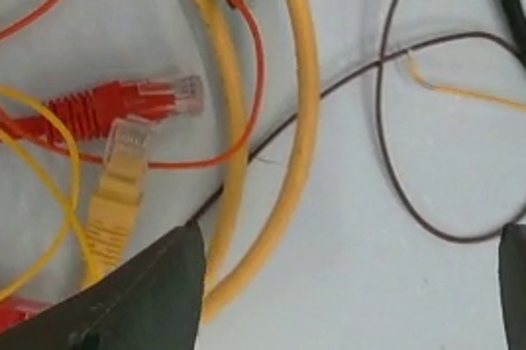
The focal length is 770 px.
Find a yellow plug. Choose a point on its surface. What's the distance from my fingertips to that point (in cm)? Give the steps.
Where the fingertips would meet: pixel (348, 244), depth ≈ 14.9 cm
Yellow plug: pixel (118, 195), depth ≈ 20.9 cm
Ahead = object depth - fingertip depth = 20.9 - 14.9 = 6.0 cm
Right of the fingertips ≈ -6.4 cm
Down from the fingertips ≈ -0.6 cm
Total distance = √(ahead² + right² + down²) = √(6.0² + (-6.4)² + (-0.6)²) = 8.8 cm
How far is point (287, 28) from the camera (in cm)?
23.4
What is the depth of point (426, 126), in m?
0.255
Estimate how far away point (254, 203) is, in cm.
23.9
